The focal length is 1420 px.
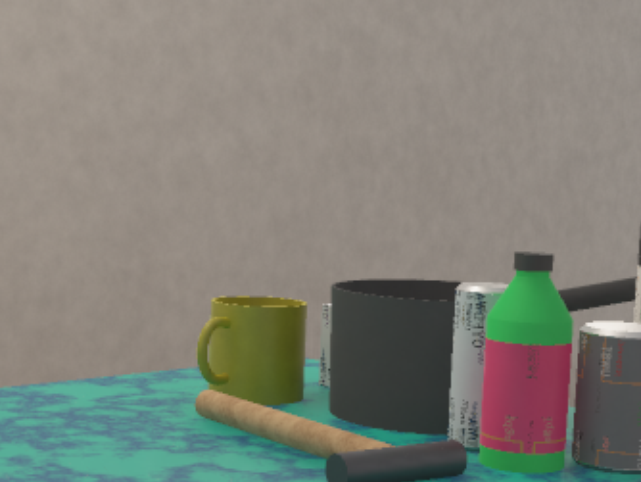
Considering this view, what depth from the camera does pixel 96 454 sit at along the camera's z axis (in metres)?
1.07

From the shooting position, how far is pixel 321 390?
1.40 m

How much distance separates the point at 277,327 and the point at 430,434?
0.629 ft

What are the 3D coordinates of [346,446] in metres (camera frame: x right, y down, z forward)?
(0.019, 0.153, 1.045)

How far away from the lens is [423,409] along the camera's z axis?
1.20 m

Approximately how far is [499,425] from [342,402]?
214mm

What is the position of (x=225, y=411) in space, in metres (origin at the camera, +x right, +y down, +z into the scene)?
(-0.080, 0.143, 1.182)

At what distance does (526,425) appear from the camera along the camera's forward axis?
1060mm

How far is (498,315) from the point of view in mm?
1072

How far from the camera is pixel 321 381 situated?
142.6cm

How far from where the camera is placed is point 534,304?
1063mm

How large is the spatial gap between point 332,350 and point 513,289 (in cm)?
24.4

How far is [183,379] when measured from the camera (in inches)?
56.47

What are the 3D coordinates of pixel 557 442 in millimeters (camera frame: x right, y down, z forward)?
(181, 154, 1070)

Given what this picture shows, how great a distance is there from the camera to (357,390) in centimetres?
122.7
